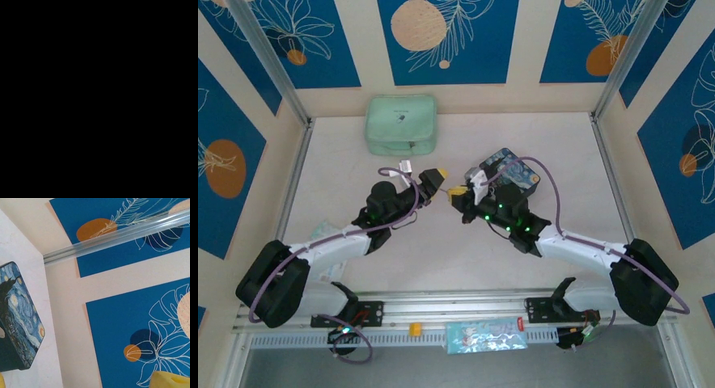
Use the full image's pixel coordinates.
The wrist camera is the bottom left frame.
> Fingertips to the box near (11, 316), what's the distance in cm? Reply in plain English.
Estimated at 24.8cm.
